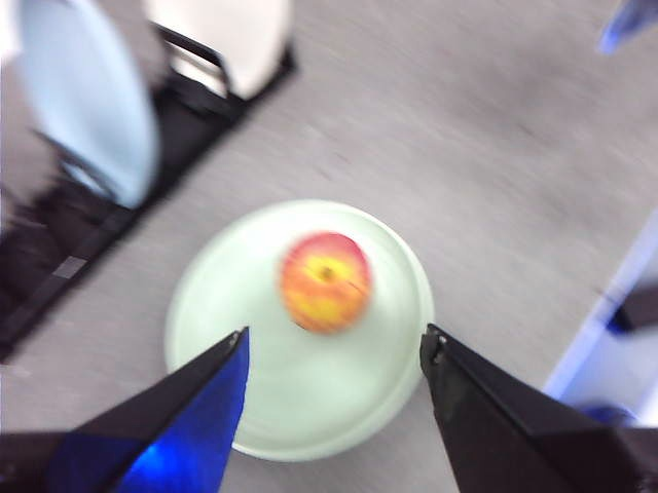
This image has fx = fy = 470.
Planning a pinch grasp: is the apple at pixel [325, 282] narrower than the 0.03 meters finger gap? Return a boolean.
false
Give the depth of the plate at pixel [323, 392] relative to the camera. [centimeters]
About 34.6 centimeters.
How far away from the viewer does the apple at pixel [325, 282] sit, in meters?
Roughly 0.313 meters from the viewpoint.
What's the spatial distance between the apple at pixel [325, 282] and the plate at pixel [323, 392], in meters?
Estimated: 0.090 meters.
